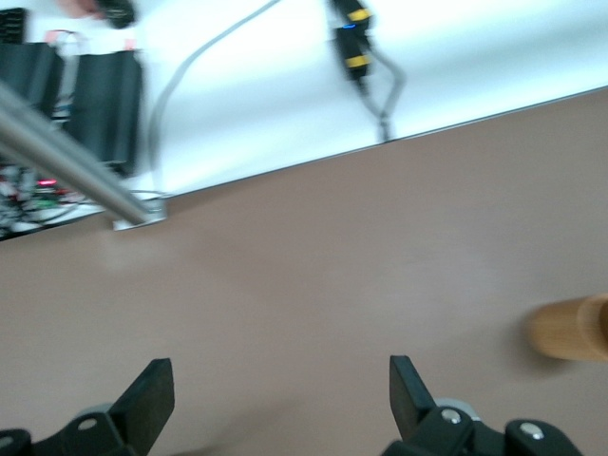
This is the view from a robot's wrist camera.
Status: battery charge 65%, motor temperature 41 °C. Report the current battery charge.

65%

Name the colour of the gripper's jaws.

black

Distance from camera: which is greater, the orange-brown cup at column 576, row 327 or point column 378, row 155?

point column 378, row 155

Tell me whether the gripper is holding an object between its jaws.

No, the gripper's jaws are empty.

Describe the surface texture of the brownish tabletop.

smooth and plain

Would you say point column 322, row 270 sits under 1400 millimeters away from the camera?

yes

